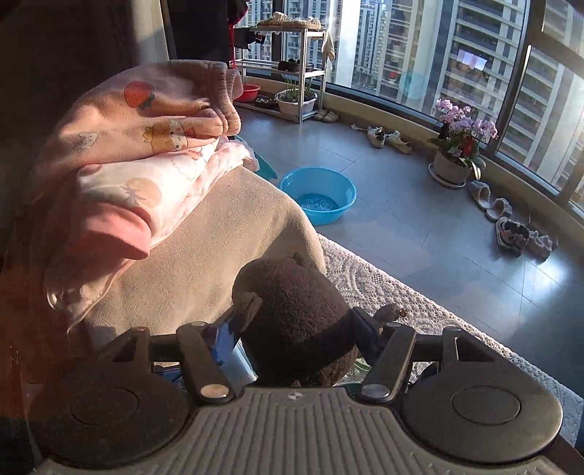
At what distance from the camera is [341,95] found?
6.544 ft

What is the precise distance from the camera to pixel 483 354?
0.07m

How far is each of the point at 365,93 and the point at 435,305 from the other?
2083 mm

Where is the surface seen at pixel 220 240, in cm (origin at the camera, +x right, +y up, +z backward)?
(-7.2, 0.7, -25.6)

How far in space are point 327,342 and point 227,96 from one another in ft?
0.92

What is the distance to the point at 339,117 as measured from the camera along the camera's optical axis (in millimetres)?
2046

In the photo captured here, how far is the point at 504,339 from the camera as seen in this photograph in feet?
2.85

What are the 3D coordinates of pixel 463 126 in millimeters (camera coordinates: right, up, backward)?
(985, 705, -1263)

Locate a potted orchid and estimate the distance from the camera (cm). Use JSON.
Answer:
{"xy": [456, 154], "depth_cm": 138.1}

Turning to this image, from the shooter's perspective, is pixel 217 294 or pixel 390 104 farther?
pixel 390 104

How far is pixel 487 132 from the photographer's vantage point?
3.998 feet

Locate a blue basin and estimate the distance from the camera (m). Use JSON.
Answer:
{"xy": [318, 196], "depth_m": 1.374}

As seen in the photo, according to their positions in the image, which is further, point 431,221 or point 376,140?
point 376,140

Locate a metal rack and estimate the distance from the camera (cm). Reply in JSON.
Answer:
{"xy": [292, 73], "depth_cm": 172.6}

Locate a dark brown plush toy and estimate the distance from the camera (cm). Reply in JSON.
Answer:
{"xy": [292, 314], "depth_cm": 11.5}

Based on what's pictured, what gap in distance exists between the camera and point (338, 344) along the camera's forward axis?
11.4 centimetres

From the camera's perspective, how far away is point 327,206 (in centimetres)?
134.2

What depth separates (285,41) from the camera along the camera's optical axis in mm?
1891

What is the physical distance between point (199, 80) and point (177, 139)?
9.8 cm

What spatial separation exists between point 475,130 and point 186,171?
1.68 meters

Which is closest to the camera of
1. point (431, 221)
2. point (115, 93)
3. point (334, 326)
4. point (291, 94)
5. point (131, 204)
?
point (334, 326)

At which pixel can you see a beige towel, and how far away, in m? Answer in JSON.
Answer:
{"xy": [204, 263], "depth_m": 0.244}
